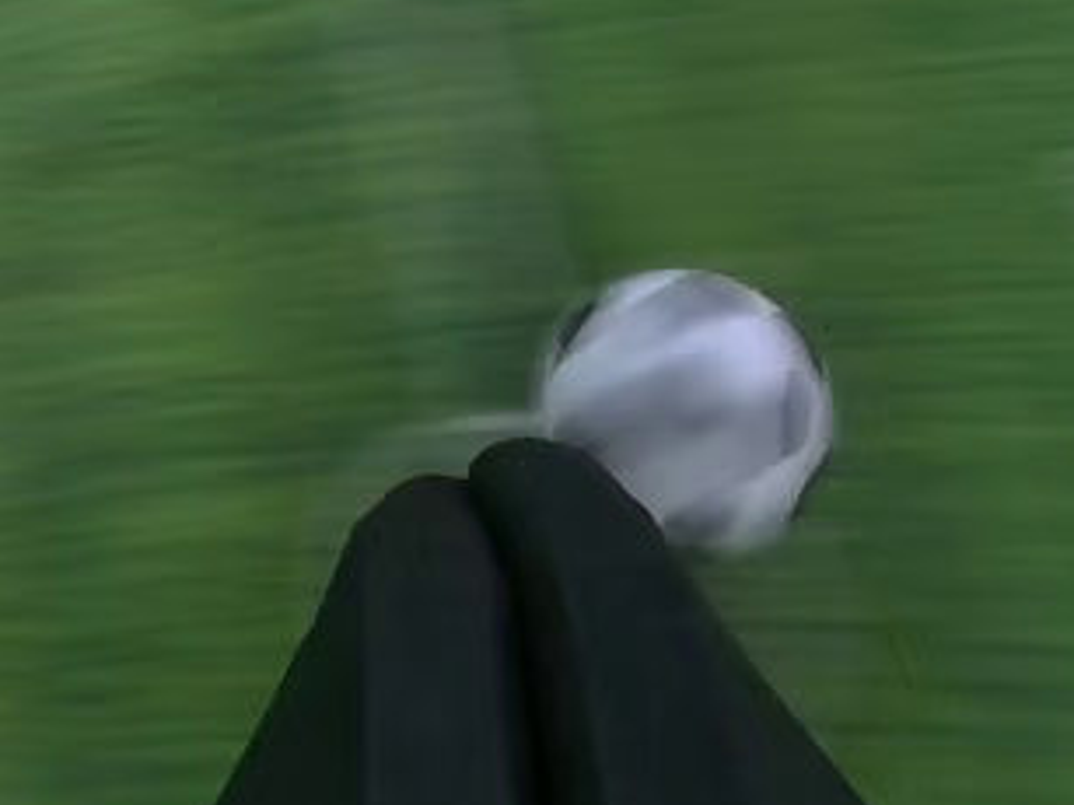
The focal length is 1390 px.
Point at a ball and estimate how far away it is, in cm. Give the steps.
Location: (694, 404)
Opposite edges: (585, 311), (806, 488)
Size in the image = sqrt((806 - 585)**2 + (488 - 311)**2) = 283 px
Physical size ~ 2.5 cm
Depth = focal length * physical size / size in the image = 1390 * 2.5 / 283 = 12.3 cm
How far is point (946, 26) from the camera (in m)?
0.15
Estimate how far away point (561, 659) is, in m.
0.07
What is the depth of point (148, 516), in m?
0.12
